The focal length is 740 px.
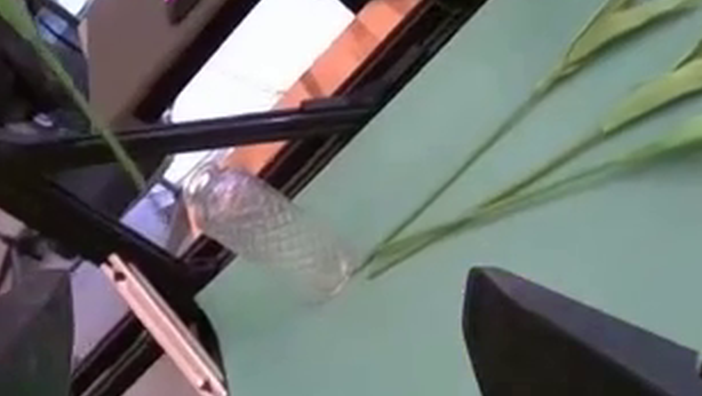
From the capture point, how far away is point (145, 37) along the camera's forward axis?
104.8cm

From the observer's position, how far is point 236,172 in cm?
51.7

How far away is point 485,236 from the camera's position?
49.0 centimetres

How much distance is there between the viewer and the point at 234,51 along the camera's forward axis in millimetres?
977

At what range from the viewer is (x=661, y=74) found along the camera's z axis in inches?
17.67

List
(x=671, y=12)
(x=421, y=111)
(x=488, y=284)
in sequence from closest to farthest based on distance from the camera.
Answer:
1. (x=488, y=284)
2. (x=671, y=12)
3. (x=421, y=111)

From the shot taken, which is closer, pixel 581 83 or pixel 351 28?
pixel 581 83

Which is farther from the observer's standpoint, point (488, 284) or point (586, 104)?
point (586, 104)

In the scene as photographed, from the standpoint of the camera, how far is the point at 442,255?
0.51 metres

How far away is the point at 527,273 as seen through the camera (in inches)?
17.88

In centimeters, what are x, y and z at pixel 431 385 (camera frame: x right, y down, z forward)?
(4.4, 11.0, 45.7)

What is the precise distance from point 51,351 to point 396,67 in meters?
0.56

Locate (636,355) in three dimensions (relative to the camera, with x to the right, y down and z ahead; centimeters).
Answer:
(2.9, 1.6, 8.3)

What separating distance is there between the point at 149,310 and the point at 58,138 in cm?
16.2

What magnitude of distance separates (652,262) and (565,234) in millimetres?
54

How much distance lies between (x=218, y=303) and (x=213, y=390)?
3.25 inches

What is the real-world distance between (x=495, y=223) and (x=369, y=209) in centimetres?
11.3

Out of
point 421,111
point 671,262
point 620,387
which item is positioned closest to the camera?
point 620,387

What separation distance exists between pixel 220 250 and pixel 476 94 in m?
0.27

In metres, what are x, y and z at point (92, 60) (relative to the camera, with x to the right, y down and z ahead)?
(-0.437, -0.232, 1.198)

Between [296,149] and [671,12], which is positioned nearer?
[671,12]

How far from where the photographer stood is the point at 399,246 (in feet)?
1.76

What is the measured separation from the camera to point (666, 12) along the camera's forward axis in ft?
1.58
